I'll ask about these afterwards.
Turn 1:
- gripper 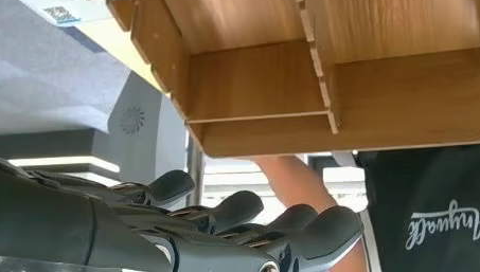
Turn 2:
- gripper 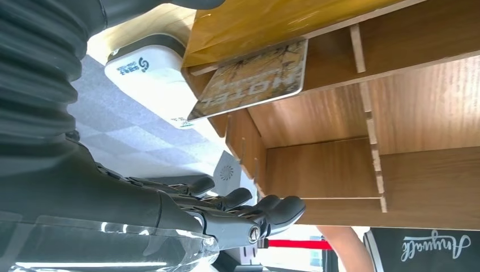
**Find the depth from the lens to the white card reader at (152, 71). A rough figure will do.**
20 cm from the camera.

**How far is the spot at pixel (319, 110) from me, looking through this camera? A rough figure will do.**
The depth is 19 cm.

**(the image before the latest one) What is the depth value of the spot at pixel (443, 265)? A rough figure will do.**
Roughly 90 cm.

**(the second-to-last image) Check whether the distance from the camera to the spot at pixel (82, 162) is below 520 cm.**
yep

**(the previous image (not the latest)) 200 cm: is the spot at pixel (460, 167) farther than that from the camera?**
nope

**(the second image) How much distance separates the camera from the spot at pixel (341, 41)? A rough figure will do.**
Maybe 13 cm.

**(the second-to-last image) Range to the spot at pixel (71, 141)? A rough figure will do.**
Somewhere near 367 cm.

